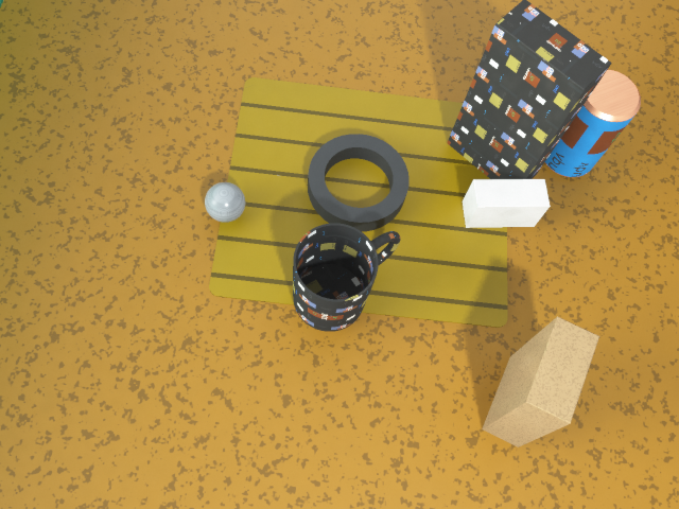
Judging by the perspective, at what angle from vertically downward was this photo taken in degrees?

24

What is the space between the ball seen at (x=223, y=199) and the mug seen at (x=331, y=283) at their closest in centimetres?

8.9

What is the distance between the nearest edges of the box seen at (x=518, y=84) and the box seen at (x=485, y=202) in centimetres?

0.4

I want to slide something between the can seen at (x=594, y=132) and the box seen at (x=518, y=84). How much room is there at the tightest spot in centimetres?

1.8

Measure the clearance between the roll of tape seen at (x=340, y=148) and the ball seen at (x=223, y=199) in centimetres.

7.1

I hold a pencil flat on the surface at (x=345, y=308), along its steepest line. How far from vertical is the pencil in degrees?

1

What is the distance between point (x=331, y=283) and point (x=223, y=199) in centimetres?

14.2

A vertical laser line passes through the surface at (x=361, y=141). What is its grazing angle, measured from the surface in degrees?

89

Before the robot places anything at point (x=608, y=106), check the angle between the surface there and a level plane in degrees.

0

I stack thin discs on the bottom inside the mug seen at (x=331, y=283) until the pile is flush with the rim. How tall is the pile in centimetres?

9.2

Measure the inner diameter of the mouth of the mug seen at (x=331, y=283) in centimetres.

7.4

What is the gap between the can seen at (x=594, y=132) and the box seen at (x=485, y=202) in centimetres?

5.1

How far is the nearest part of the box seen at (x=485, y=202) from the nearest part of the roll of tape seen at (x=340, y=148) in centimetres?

6.5

